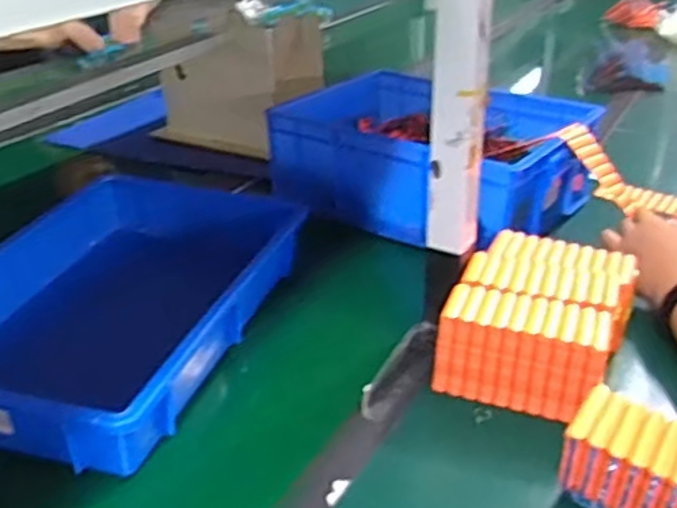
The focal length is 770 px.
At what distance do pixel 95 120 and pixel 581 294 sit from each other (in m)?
0.98

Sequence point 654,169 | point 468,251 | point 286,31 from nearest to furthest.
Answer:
point 468,251, point 286,31, point 654,169

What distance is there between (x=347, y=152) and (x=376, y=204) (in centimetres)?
8.1

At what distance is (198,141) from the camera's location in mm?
1388

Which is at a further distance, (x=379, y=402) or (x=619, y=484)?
(x=379, y=402)

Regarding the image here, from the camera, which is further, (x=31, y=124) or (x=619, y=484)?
(x=31, y=124)

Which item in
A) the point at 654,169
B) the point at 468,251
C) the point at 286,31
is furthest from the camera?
the point at 654,169

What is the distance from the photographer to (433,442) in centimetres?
71.1

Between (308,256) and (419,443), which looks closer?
(419,443)

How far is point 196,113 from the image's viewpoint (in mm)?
1370

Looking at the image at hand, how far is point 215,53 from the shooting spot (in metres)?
1.30

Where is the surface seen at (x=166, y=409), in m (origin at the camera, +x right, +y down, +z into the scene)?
(-0.152, 0.137, 0.692)

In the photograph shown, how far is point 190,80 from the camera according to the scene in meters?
1.35

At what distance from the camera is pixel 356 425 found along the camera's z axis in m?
0.72

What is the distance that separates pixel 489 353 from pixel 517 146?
46.1 cm

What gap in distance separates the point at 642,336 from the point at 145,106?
3.131ft

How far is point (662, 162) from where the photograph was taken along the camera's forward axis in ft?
7.26

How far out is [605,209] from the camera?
3.626ft

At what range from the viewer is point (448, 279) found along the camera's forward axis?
823 millimetres

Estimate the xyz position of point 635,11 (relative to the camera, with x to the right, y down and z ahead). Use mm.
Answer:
(919, -749, 2363)

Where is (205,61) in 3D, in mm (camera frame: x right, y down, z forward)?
(-225, -326, 1324)

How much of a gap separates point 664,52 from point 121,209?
1658 millimetres

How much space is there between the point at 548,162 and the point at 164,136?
0.74m
